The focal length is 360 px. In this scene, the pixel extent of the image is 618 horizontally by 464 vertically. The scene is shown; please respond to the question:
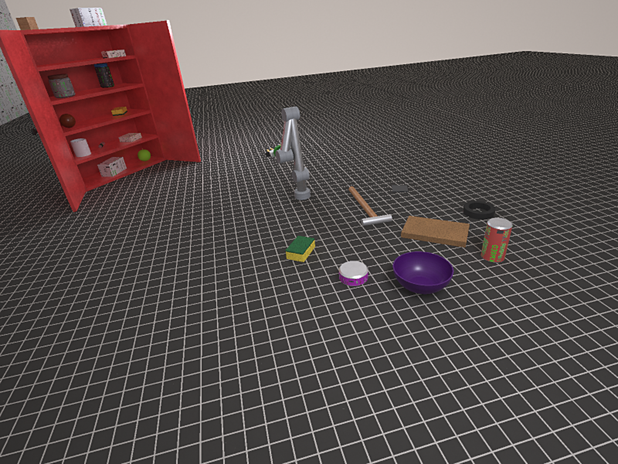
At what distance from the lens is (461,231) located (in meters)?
1.217

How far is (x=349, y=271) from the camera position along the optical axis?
3.434ft

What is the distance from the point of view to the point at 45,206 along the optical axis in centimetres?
171.9

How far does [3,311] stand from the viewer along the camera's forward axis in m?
1.061

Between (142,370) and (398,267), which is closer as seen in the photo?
(142,370)

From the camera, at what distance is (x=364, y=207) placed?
143.0 cm

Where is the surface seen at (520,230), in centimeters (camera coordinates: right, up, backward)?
(71.7, 0.4, -123.5)

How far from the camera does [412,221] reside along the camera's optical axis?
51.19 inches

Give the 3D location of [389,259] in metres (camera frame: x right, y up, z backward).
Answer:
(0.254, -0.086, -1.146)

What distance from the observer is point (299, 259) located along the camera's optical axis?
45.90 inches

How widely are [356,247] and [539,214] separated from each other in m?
0.693

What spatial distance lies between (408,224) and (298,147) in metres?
0.549

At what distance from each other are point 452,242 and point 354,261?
1.139 ft

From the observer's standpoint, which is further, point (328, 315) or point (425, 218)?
point (425, 218)

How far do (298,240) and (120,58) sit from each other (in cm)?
145.3

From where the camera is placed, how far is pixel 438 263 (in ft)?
3.424
